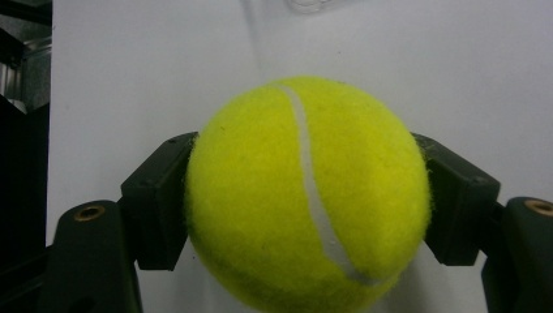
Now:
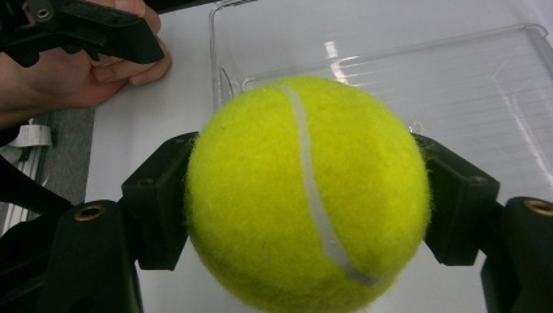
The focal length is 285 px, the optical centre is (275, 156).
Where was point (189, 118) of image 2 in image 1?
out of view
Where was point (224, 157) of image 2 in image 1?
moved
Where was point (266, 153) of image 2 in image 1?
moved
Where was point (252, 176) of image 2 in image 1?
moved
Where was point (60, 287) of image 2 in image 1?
on the gripper
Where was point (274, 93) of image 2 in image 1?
moved
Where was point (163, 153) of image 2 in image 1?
on the gripper
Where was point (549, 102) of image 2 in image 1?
out of view
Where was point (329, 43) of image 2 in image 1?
out of view
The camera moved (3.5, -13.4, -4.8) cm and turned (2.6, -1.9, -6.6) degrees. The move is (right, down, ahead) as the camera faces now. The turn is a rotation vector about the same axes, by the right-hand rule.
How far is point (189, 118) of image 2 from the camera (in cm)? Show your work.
Same point in image 1: out of view, so can't triangulate
Depth by eye ≈ 24.6 cm
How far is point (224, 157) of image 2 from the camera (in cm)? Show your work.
Same point in image 1: it moved, so can't triangulate
Depth by eye ≈ 7.0 cm
